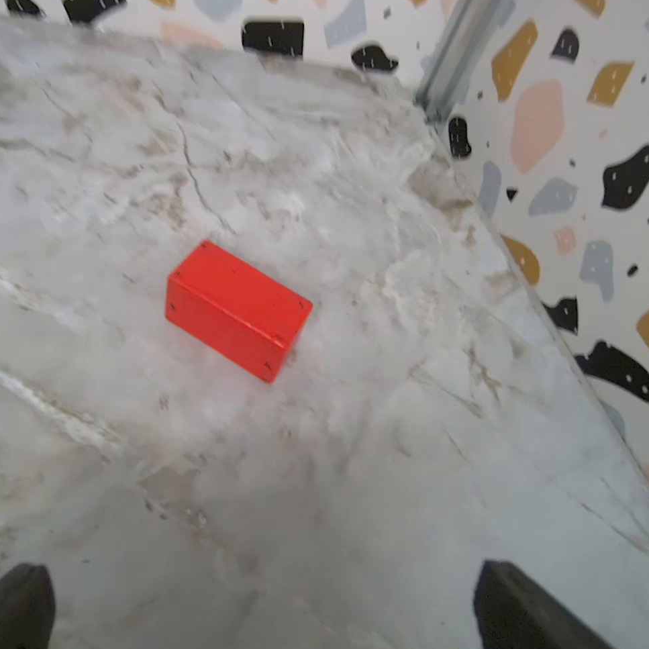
So is the small red block left of the fingers, or right of them? left
Determine, in the wrist camera frame, whether the TCP must shift up or down to point straight at the small red block. up
